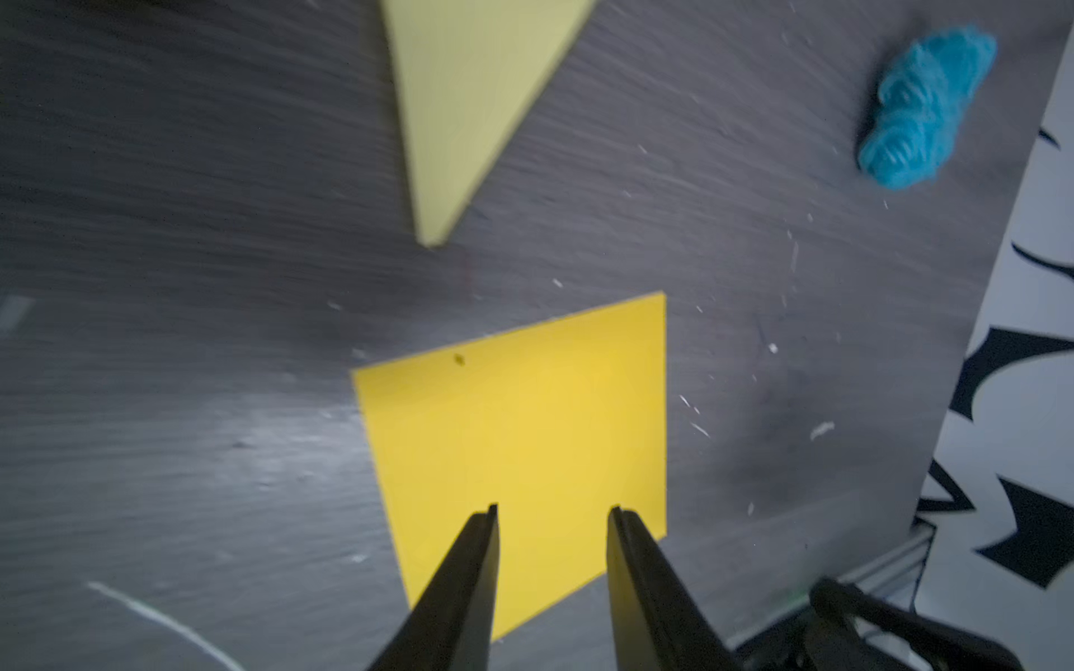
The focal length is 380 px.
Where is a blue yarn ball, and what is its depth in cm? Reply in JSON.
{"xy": [930, 82], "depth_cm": 21.8}
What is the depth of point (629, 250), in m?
0.176
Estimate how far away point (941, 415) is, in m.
0.433
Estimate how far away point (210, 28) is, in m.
0.097
